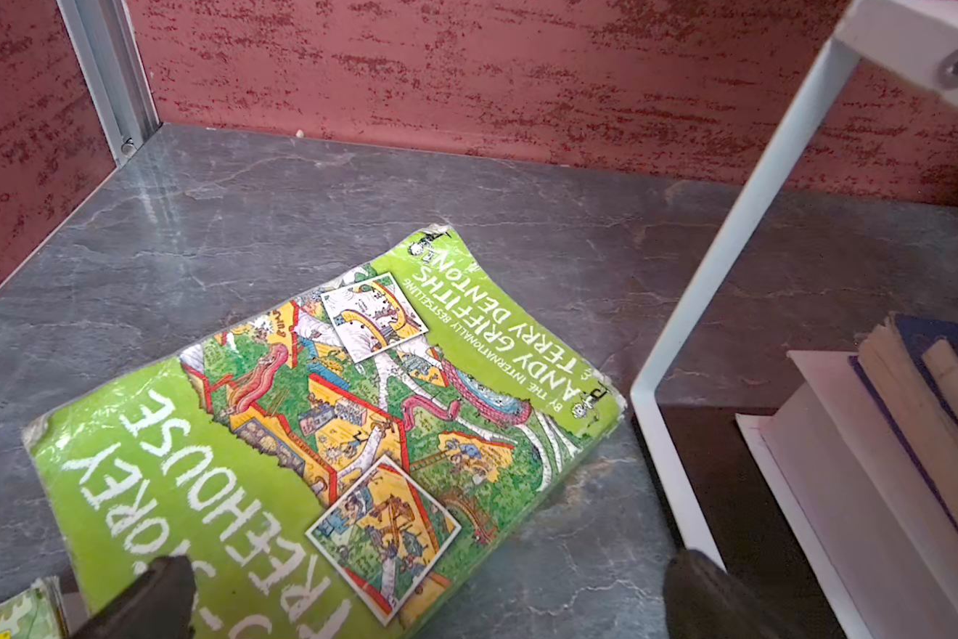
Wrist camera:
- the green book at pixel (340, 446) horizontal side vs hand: left
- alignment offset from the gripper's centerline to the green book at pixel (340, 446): 3.4cm to the left, 4.3cm down
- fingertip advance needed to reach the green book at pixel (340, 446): 8.1cm
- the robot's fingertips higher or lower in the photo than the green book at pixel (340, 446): lower
